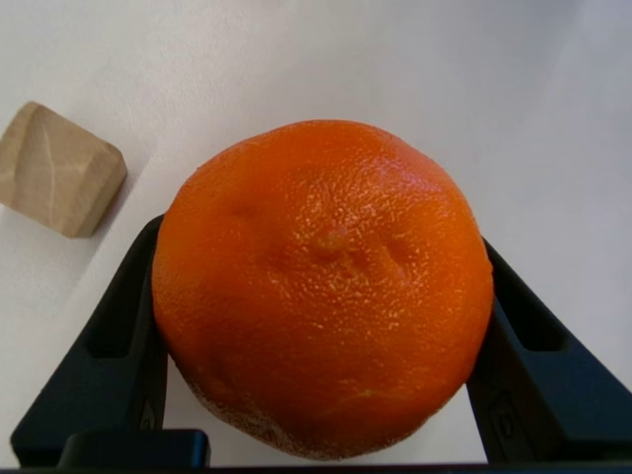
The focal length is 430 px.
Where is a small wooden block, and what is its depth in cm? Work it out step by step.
Pixel: (50, 170)
Edge pixels: (28, 217), (81, 127)
Apparent size = √((81 - 28)² + (217 - 127)²) = 104 px
True size ≈ 2.5 cm
Depth = focal length × true size / apparent size = 430 × 2.5 / 104 = 10.3 cm
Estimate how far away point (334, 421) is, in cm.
6.9
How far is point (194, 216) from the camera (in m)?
0.08
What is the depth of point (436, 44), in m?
0.16
